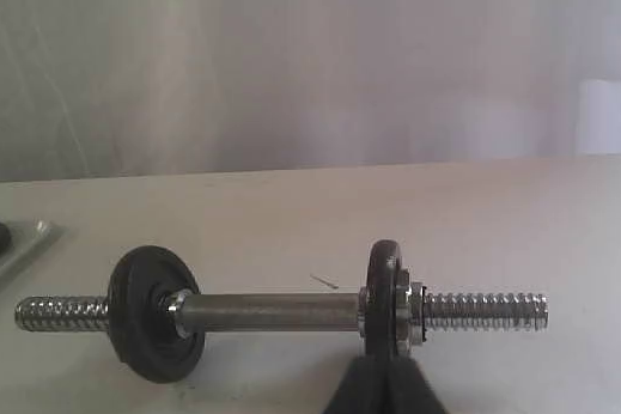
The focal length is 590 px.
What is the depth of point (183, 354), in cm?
41.4
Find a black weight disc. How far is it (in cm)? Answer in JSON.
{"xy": [150, 272], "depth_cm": 39.6}
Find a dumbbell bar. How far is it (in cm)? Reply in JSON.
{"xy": [154, 316], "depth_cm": 39.3}
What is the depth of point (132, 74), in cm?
70.2
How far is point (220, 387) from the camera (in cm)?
40.7
